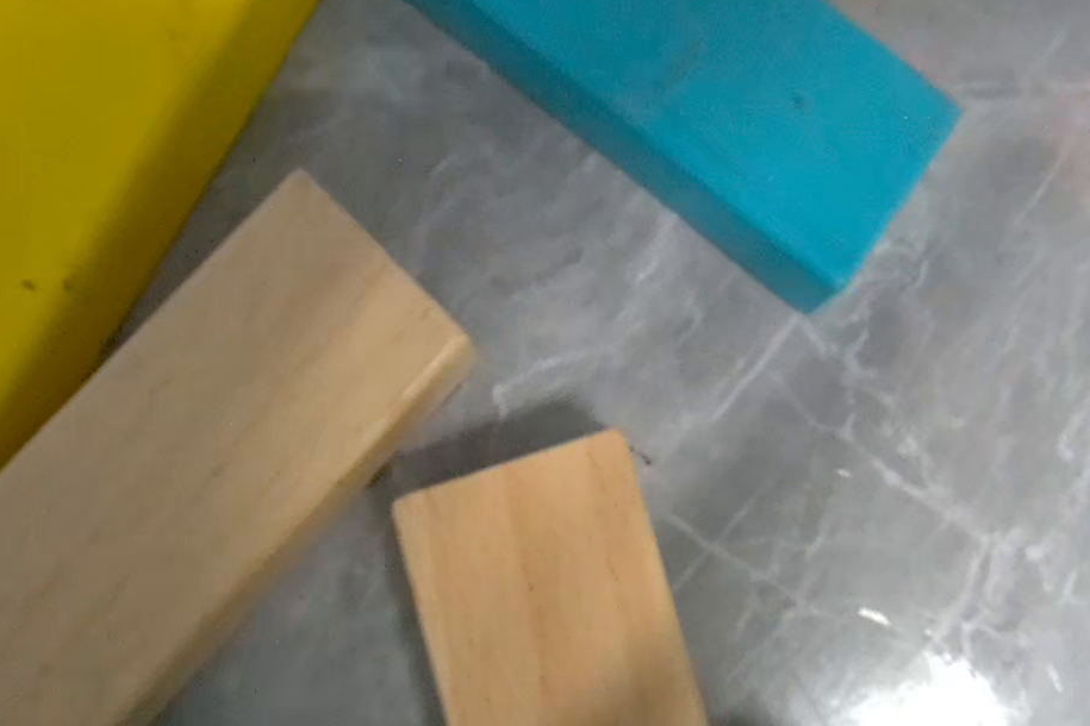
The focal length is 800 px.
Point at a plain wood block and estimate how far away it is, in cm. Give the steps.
Position in the image: (31, 642)
Opposite edges: (2, 470), (202, 661)
Span in the image = sqrt((202 - 2)^2 + (661 - 470)^2) = 277 px
Real span ≈ 3.1 cm
Depth = focal length * real span / span in the image = 800 * 3.1 / 277 = 9.0 cm
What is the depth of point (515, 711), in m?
0.093
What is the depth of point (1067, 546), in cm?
11.4
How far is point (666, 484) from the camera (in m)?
0.111
